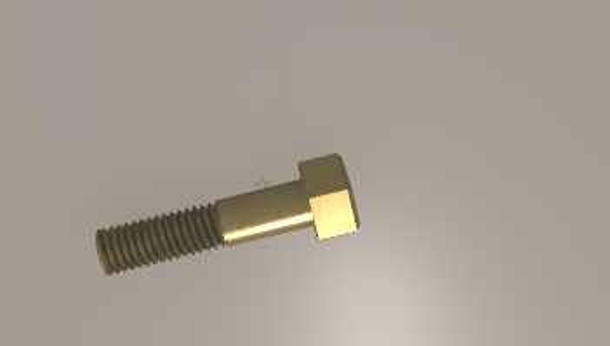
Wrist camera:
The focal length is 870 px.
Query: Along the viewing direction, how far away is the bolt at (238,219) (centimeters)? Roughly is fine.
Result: The bolt at (238,219) has a depth from the camera of 17 cm.
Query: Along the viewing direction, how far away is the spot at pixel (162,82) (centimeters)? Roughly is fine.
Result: The spot at pixel (162,82) has a depth from the camera of 17 cm.
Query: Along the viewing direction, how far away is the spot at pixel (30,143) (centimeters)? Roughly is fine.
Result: The spot at pixel (30,143) has a depth from the camera of 17 cm.
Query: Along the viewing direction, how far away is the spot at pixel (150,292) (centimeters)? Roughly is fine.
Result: The spot at pixel (150,292) has a depth from the camera of 19 cm.
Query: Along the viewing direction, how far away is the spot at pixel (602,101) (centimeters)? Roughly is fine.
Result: The spot at pixel (602,101) has a depth from the camera of 19 cm.
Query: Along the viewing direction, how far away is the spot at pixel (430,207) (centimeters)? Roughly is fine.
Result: The spot at pixel (430,207) has a depth from the camera of 19 cm.
